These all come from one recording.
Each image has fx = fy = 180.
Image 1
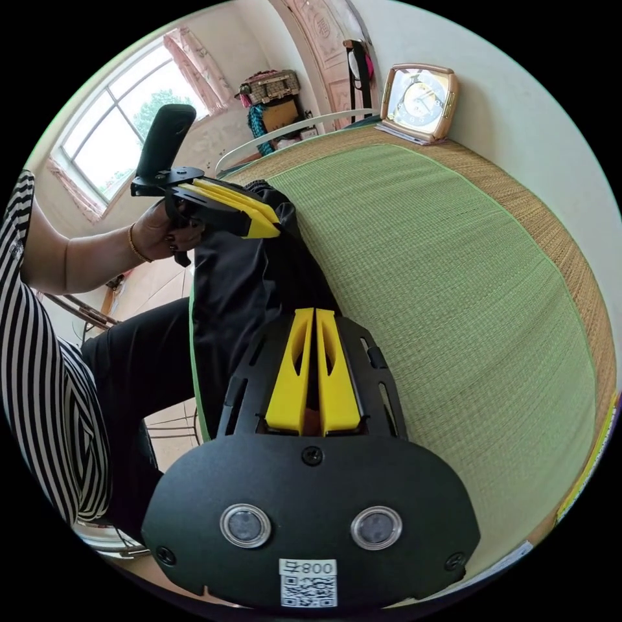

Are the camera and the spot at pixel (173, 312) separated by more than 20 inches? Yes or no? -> no
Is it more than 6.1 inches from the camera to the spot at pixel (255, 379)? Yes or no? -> no
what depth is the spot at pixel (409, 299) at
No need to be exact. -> 9 inches
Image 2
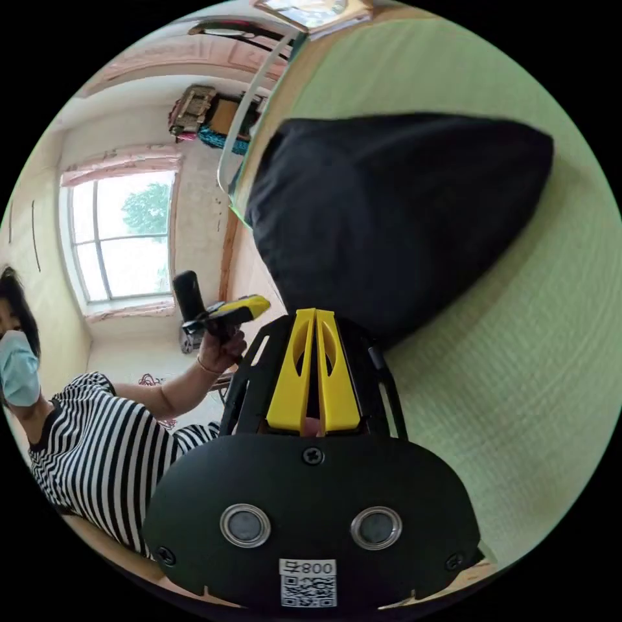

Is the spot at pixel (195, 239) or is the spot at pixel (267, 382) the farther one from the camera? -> the spot at pixel (195, 239)
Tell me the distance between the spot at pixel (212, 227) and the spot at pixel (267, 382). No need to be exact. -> 119 inches
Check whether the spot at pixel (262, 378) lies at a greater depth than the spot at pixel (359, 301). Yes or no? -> no
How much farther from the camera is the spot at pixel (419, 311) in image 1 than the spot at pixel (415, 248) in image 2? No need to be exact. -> 4 inches
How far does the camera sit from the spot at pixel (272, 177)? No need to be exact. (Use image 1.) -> 18 inches
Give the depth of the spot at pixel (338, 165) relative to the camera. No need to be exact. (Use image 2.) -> 5 inches
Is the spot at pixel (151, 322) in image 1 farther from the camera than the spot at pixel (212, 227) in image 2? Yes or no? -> no
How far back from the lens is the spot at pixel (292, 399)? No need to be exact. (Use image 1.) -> 3 inches
